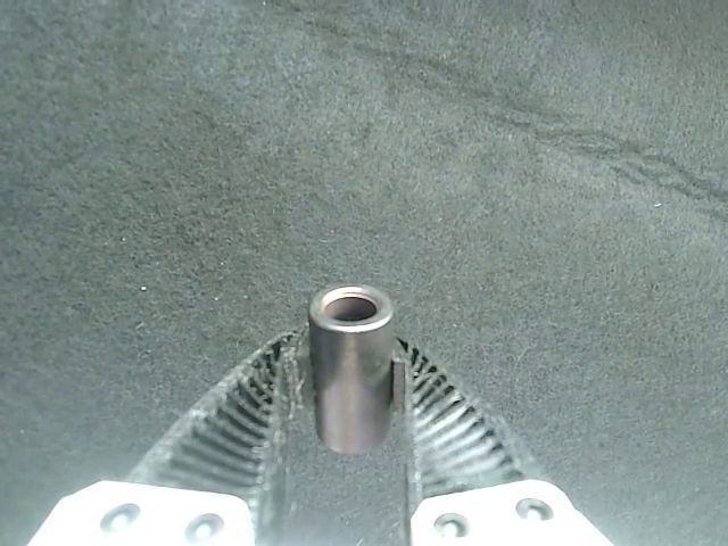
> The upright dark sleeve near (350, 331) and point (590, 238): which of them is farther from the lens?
point (590, 238)
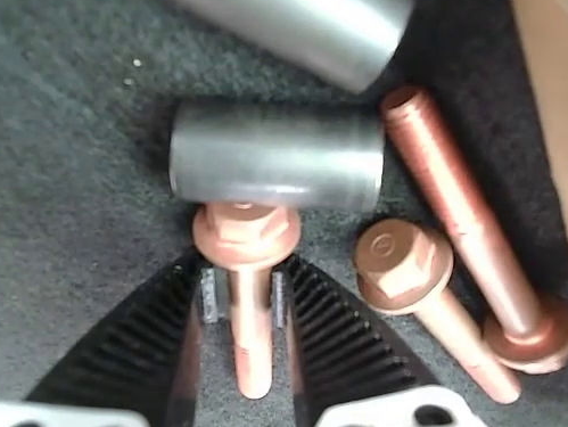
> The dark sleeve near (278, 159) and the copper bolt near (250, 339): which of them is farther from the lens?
copper bolt
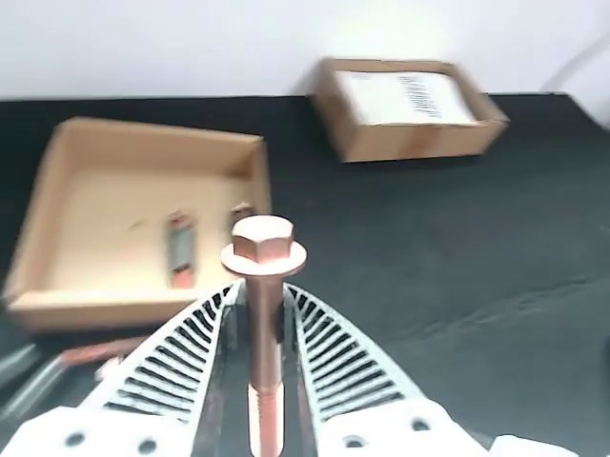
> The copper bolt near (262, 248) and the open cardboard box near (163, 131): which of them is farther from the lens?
open cardboard box
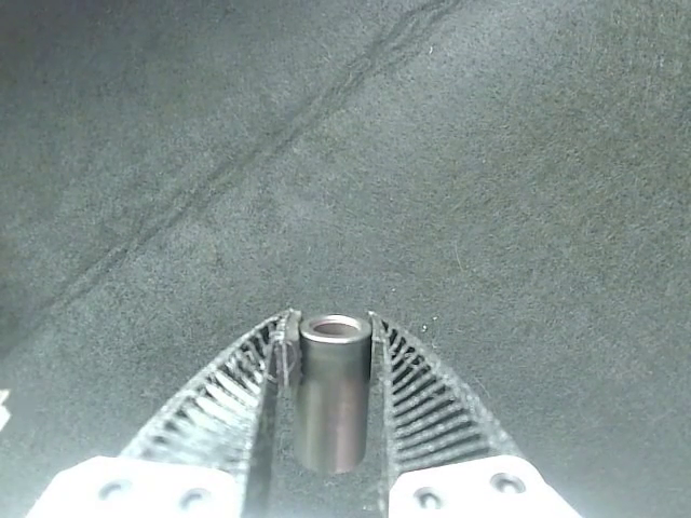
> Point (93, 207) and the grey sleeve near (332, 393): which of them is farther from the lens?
point (93, 207)
